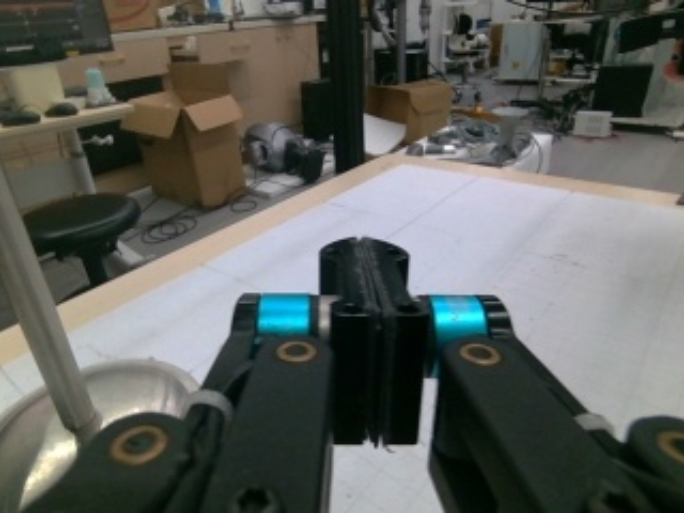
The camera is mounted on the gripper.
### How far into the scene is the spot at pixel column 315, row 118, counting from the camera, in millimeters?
3274 millimeters

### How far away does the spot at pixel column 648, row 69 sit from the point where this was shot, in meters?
3.061 meters

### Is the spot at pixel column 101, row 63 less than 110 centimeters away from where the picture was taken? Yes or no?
no

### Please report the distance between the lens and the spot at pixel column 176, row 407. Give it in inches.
11.7 inches

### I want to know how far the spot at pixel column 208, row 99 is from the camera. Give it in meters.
2.270 meters

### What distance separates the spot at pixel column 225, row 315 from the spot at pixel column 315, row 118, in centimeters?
305.4 centimeters

